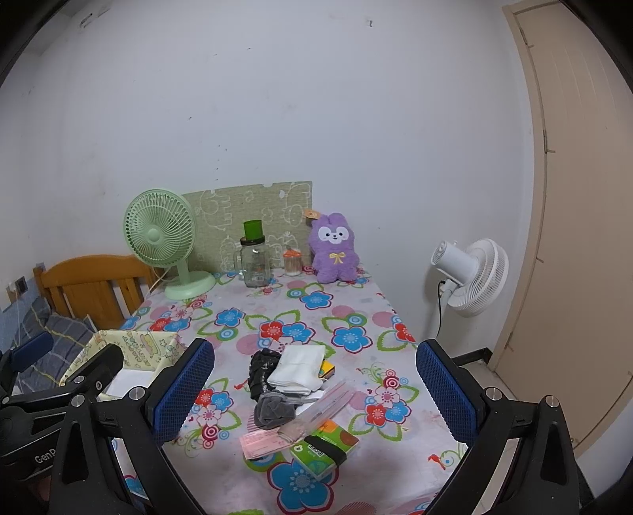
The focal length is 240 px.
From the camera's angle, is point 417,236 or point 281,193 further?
point 417,236

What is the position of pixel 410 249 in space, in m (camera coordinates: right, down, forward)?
(0.355, -0.082, 0.856)

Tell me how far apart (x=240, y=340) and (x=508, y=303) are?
1331 millimetres

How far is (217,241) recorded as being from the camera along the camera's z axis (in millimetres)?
775

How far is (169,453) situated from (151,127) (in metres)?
0.892

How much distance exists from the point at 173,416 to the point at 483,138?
1.124 m

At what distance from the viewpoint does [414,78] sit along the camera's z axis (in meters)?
0.596

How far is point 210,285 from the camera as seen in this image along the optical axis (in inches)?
27.68

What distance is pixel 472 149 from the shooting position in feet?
2.337

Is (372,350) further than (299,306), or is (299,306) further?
(299,306)

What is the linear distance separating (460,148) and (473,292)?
1.742 ft

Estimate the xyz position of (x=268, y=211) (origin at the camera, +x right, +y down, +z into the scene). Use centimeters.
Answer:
(-14.6, -19.1, 75.7)

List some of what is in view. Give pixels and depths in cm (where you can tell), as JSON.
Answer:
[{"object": "flowered tablecloth", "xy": [348, 317], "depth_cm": 53.7}, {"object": "purple plush rabbit", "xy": [335, 250], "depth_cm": 69.6}, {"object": "swab pot", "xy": [293, 264], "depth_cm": 74.5}, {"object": "grey scrunchie", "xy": [273, 412], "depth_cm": 27.6}, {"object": "clear tube", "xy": [325, 408]}, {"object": "white floor fan", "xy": [473, 277], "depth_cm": 68.8}]

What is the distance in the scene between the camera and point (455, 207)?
805 millimetres

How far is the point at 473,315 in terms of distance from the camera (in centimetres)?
68.8

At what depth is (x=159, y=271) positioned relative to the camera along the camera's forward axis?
0.760m

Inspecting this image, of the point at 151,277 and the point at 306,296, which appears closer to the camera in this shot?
the point at 306,296

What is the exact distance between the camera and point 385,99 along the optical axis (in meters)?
0.632
